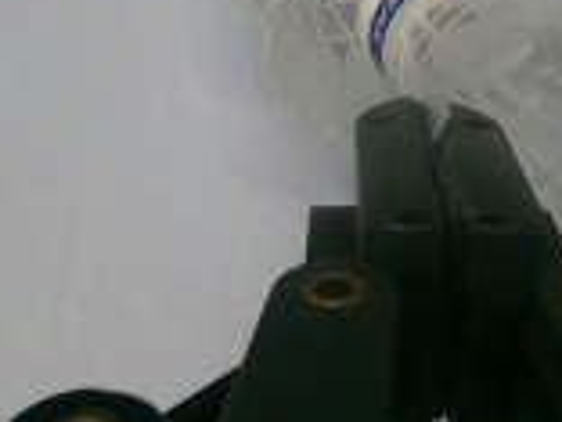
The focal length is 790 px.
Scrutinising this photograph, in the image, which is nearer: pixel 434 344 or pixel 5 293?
pixel 434 344

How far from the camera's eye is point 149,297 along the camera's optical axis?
0.196 metres

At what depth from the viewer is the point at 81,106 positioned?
230mm

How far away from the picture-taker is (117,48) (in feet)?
0.766

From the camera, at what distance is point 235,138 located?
0.666ft

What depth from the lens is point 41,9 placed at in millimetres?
254

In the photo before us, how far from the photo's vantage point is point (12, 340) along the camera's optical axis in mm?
208

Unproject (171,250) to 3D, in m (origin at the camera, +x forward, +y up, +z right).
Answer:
(0.199, -0.009, -0.027)

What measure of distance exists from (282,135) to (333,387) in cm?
13.9

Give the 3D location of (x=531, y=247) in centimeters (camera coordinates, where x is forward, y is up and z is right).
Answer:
(7.7, -0.4, 2.5)

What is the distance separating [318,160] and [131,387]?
0.224ft

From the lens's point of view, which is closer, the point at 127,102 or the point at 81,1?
the point at 127,102

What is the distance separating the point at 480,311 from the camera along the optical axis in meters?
0.078

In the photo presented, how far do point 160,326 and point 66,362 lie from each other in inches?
1.02

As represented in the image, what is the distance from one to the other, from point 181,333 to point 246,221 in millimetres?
30

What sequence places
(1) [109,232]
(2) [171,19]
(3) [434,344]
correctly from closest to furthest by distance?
(3) [434,344] < (1) [109,232] < (2) [171,19]

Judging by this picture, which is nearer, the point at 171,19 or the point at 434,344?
the point at 434,344

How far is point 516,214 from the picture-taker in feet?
0.264

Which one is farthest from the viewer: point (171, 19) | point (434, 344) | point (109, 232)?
point (171, 19)

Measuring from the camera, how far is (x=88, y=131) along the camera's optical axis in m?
0.225

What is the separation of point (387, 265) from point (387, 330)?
1.3 cm

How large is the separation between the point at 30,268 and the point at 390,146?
14.4cm

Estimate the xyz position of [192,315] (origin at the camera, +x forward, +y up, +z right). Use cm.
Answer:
(18.9, -2.4, -2.0)
